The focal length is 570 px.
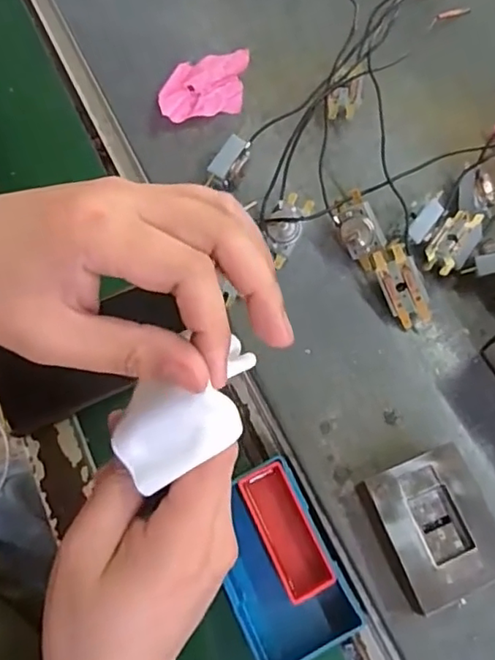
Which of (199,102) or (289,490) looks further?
(199,102)

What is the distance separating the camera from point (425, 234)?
0.43m

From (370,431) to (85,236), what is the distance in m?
0.27

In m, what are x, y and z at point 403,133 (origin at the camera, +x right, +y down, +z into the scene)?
(0.139, -0.174, 0.492)

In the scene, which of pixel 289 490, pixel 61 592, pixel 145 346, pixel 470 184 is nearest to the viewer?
pixel 145 346

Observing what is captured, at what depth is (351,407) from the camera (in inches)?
16.09

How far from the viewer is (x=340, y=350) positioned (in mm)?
423

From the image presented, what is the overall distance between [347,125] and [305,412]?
0.25 m

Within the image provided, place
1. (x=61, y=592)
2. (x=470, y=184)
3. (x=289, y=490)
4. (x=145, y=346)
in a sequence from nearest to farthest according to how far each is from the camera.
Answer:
1. (x=145, y=346)
2. (x=61, y=592)
3. (x=289, y=490)
4. (x=470, y=184)

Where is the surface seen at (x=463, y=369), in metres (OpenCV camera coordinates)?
(0.159, 0.029, 0.419)

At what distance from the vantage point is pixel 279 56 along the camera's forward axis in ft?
1.68

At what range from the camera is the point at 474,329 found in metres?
0.43

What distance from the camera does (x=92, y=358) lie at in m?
0.21

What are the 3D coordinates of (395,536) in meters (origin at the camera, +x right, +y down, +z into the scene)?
(0.090, 0.124, 0.357)

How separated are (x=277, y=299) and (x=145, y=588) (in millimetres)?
116

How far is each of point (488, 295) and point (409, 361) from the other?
0.284 feet

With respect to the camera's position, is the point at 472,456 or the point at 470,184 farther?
the point at 470,184

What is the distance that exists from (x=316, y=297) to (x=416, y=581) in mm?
198

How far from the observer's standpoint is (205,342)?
8.14 inches

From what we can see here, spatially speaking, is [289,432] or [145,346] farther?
[289,432]

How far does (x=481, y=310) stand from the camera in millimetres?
438

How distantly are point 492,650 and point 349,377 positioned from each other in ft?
0.60

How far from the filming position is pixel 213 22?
0.53 m
